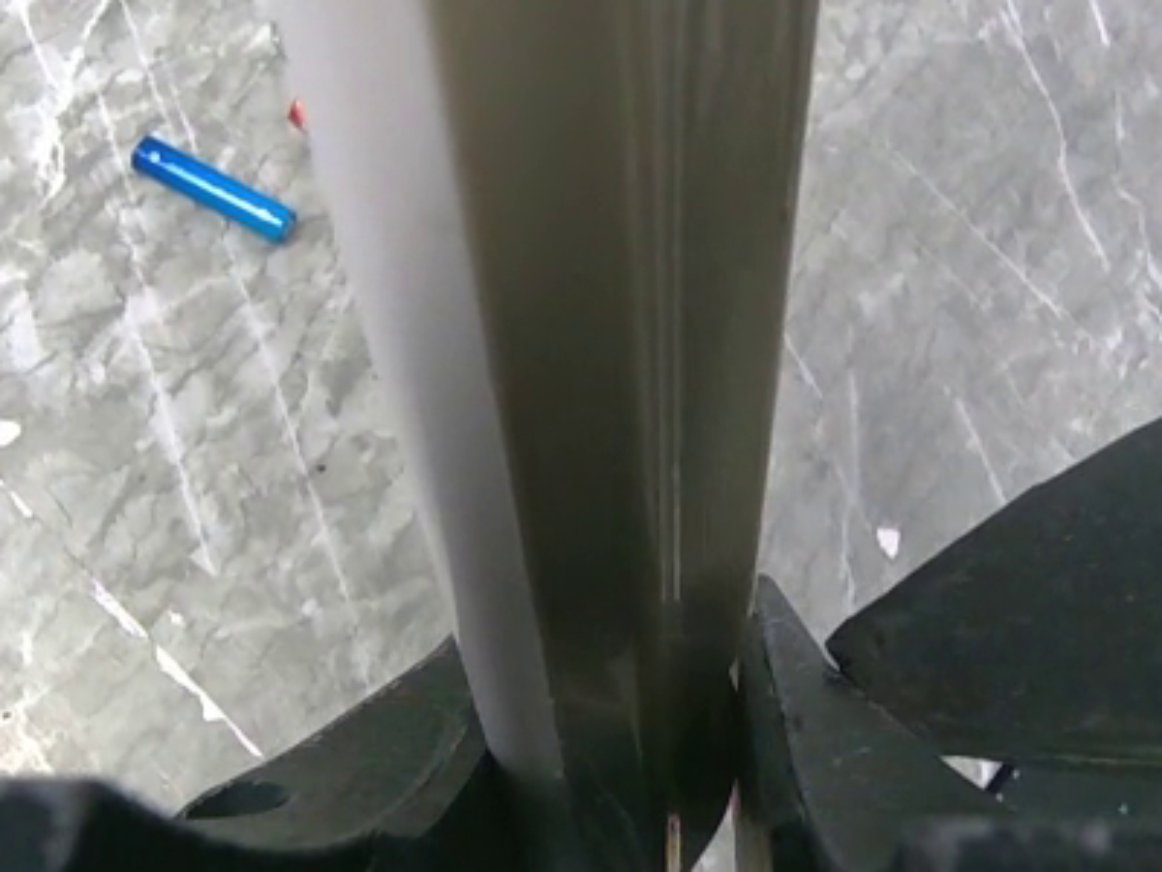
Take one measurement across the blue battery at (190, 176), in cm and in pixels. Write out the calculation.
True size ≈ 4.4 cm
Opposite edges: (135, 148), (290, 229)
Apparent size = √((290 − 135)² + (229 − 148)²) = 175 px
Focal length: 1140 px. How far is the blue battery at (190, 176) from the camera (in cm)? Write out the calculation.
Distance from the camera = focal length × true size ÷ apparent size = 1140 × 4.4 ÷ 175 = 28.7 cm
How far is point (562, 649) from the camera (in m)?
0.07
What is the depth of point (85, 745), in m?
0.26
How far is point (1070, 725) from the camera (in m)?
0.10
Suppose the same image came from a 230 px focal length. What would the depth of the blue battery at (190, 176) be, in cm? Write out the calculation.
Distance from the camera = focal length × true size ÷ apparent size = 230 × 4.4 ÷ 175 = 5.8 cm
